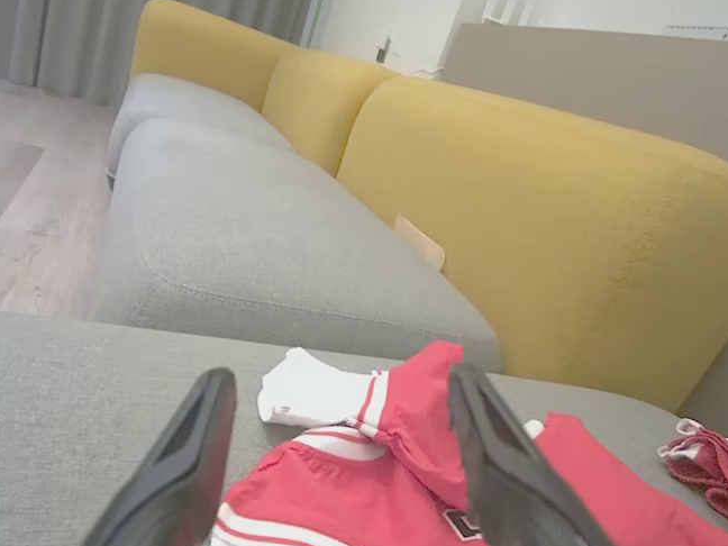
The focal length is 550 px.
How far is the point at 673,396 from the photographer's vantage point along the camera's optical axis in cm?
88.5

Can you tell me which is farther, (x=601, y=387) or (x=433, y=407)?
(x=601, y=387)

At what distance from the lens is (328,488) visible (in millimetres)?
288

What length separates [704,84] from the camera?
1059 mm

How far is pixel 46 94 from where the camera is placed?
10.195ft

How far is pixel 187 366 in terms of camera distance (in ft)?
1.261

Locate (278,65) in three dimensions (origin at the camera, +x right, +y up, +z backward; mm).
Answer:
(-416, 993, -2742)

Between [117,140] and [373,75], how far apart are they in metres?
0.810

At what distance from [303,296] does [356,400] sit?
1.179 ft

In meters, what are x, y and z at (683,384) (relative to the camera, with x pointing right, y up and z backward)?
(0.516, -0.181, -0.885)

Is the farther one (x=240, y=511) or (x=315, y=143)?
(x=315, y=143)

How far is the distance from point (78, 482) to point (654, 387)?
2.820 feet

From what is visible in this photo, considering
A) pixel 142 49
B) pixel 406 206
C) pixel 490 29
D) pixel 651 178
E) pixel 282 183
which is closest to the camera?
pixel 651 178

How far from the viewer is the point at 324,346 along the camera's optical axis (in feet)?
2.238

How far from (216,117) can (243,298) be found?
134.3 cm

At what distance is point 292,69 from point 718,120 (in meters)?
1.773

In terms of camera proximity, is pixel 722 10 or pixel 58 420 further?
pixel 722 10

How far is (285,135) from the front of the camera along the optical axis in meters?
2.245

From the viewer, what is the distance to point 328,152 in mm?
1805

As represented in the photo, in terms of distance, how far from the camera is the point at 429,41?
2.050m

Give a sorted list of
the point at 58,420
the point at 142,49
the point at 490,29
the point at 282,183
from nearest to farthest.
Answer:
the point at 58,420 → the point at 282,183 → the point at 490,29 → the point at 142,49

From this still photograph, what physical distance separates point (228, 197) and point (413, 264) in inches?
13.12

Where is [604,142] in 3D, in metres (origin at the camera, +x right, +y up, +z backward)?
(0.364, 0.196, -0.868)
